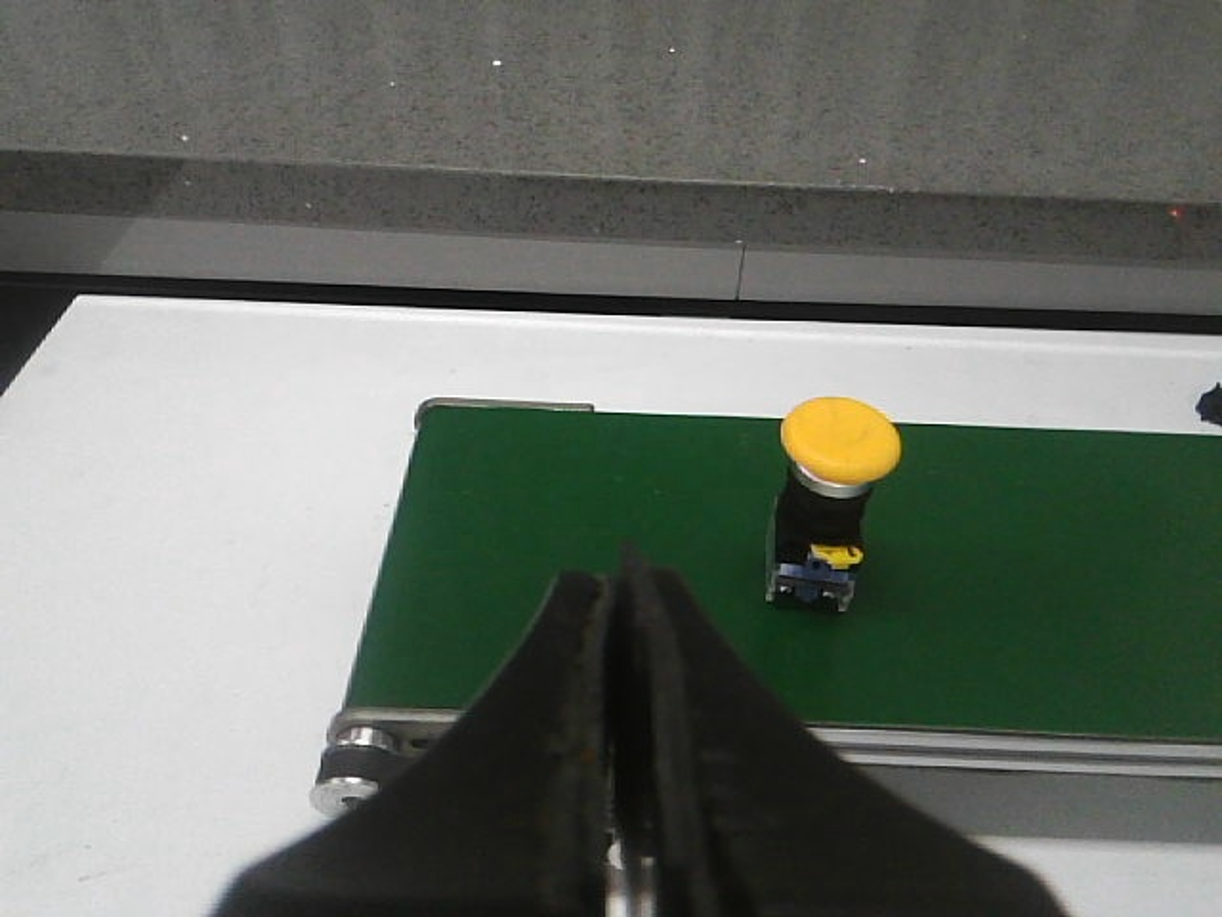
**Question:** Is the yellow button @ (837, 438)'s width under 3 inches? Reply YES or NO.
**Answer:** YES

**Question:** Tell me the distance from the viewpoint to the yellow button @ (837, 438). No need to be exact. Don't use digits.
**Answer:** twelve inches

